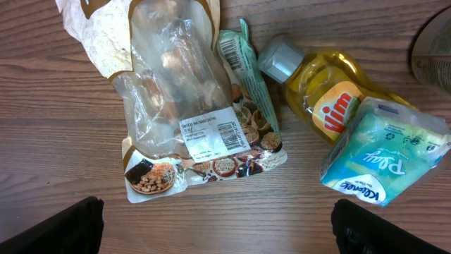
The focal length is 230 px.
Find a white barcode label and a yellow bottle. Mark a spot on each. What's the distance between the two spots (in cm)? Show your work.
White barcode label: at (212, 131), depth ~ 17.5 cm
Yellow bottle: at (328, 85), depth ~ 16.4 cm
Offset in the image plane ~ 9.0 cm
Depth offset = 17.5 - 16.4 = 1.1 cm
Straight-line distance = sqrt(offset in the image plane**2 + depth offset**2) = sqrt(9.0**2 + 1.1**2) = 9.1 cm
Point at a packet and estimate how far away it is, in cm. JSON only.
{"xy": [393, 144], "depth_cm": 14.1}
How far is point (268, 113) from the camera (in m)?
0.199
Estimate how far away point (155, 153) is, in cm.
20.2
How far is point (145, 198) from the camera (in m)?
0.207
